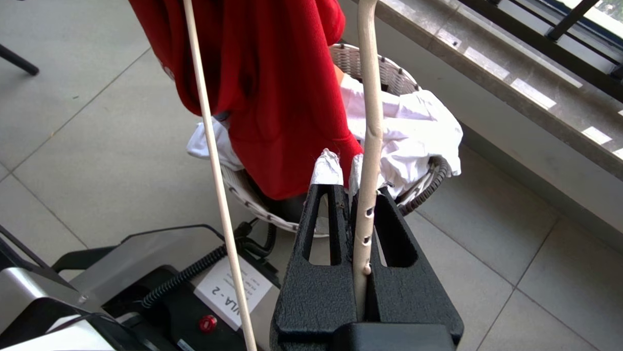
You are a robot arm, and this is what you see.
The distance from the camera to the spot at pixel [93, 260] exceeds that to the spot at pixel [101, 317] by 22.5 cm.
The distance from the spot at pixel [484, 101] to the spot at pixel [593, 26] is 21.8 cm.
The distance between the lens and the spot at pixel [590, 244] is 81.7 cm.
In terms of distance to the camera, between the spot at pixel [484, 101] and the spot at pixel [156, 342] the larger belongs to the spot at pixel [484, 101].
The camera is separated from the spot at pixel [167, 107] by 95.0 cm.
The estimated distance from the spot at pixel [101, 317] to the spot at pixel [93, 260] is 27.4 cm.
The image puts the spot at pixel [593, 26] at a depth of 61.2 cm.
